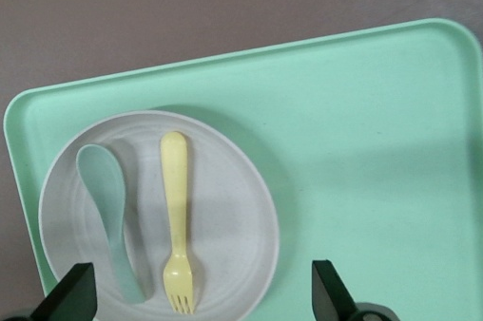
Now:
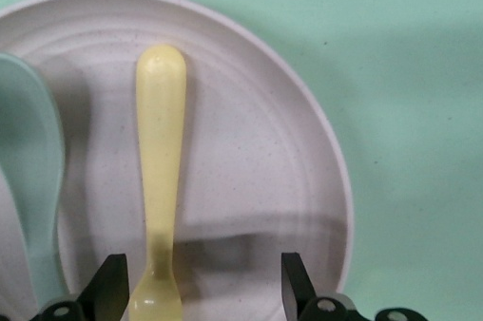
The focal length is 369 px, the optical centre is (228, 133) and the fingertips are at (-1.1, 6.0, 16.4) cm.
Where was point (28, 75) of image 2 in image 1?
[106, 153]
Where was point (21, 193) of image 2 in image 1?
[104, 214]
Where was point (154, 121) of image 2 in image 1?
[171, 173]
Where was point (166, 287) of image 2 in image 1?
[183, 264]
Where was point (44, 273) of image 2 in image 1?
[117, 256]
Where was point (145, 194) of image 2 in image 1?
[169, 212]
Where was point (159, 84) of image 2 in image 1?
[172, 153]
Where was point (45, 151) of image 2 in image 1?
[115, 191]
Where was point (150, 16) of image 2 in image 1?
[165, 119]
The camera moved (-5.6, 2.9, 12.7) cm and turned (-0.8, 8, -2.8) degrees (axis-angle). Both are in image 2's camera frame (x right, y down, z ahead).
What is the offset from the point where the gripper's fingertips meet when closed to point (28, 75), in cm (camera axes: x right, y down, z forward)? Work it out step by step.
Same point in image 1: (106, 153)
Lens distortion: small
With the camera's turn undone = (106, 153) rotated by (0.8, -8, 2.8) degrees = (45, 141)
Parallax in y = 141 − 75 = 66 px
Pixels from centre = 141 − 133 = 8 px
Depth = (focal length × move down − pixels from centre × move ahead) / parallax = (369 × 2.9 − 8 × 12.7) / 66 = (1070.1 − 101.6) / 66 = 968.5 / 66 = 14.7 cm
Right of the camera = (x − centre x) × depth / focal length = (28 − 228) × 14.7 / 369 = -8.0 cm
Down from the camera = (y − centre y) × depth / focal length = (75 − 133) × 14.7 / 369 = -2.3 cm
From the fingertips = (right, down, depth) − fingertips = (-8.0, -2.3, 14.7) − (-1.1, 6.0, 16.4) = (-6.9, -8.3, -1.7) cm
Between the fingers? no
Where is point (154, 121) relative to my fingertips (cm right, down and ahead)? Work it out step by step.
Same point in image 1: (171, 173)
Lens distortion: small
With the camera's turn undone = (171, 173) rotated by (0.8, -8, 2.8) degrees = (115, 165)
Parallax in y = 165 − 121 = 44 px
Pixels from centre = 165 − 133 = 32 px
Depth = (focal length × move down − pixels from centre × move ahead) / parallax = (369 × 2.9 − 32 × 12.7) / 44 = (1070.1 − 406.4) / 44 = 663.7 / 44 = 15.1 cm
Right of the camera = (x − centre x) × depth / focal length = (154 − 228) × 15.1 / 369 = -3.0 cm
Down from the camera = (y − centre y) × depth / focal length = (121 − 133) × 15.1 / 369 = -0.5 cm
From the fingertips = (right, down, depth) − fingertips = (-3.0, -0.5, 15.1) − (-1.1, 6.0, 16.4) = (-1.9, -6.5, -1.3) cm
Between the fingers? no
